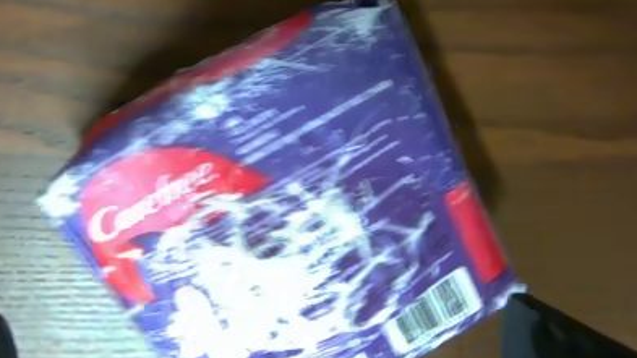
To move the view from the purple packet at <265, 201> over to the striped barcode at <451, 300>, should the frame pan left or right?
Right
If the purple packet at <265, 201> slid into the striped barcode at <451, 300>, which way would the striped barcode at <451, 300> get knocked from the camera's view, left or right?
Right
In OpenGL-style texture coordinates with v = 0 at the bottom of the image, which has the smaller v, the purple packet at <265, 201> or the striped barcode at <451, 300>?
The striped barcode
